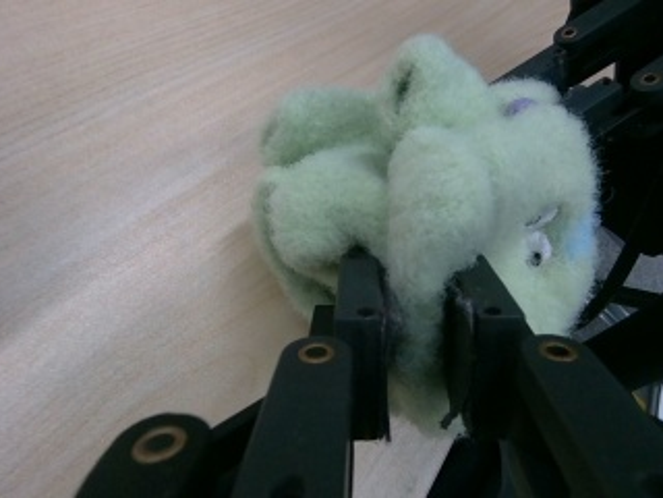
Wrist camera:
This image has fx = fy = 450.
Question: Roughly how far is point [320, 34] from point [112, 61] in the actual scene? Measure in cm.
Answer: 8.5cm

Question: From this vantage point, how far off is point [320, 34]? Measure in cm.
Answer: 19.1cm

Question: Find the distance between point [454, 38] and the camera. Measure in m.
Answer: 0.235m

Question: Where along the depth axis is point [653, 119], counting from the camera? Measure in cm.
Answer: 12.5cm

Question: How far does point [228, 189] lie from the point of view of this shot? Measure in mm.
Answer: 142mm

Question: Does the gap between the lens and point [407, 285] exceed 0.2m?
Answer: no

